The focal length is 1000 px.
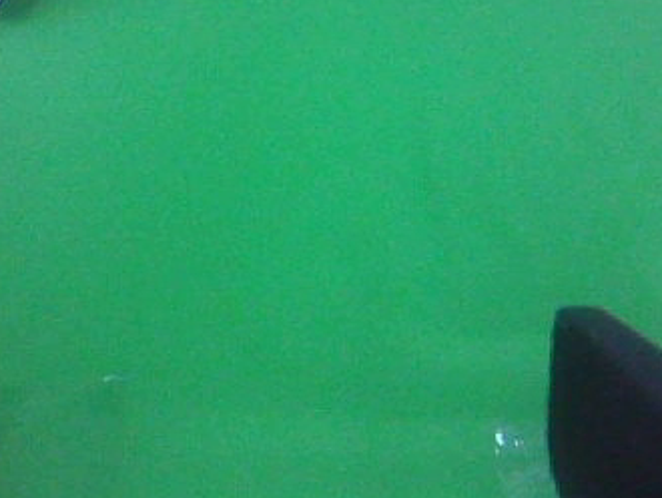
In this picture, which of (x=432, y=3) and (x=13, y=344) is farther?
(x=432, y=3)

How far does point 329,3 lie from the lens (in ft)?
1.779

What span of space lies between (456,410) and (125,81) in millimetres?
226

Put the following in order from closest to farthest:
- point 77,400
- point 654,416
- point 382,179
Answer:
point 654,416
point 77,400
point 382,179

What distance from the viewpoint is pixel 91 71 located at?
19.41 inches

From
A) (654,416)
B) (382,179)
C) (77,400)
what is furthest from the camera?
(382,179)

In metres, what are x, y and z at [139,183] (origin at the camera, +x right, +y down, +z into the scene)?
(-0.088, -0.029, 0.456)

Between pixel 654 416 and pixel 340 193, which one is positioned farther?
pixel 340 193

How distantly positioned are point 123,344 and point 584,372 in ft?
1.016

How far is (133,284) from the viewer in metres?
0.425

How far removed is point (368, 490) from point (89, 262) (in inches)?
5.84

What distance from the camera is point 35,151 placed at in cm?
45.9

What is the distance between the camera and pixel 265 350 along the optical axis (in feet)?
1.358

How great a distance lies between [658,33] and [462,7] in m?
0.105

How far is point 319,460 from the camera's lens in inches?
15.38

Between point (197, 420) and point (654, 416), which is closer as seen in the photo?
point (654, 416)

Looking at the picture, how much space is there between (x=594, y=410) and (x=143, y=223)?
34.6 cm

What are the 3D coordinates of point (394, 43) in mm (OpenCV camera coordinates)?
(34, -109, 528)

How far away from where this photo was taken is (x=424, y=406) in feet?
1.336

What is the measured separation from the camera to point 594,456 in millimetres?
117

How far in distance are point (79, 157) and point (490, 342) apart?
0.201m

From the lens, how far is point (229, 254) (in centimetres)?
43.9

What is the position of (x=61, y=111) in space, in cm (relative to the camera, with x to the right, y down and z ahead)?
(-13.1, -6.6, 47.5)
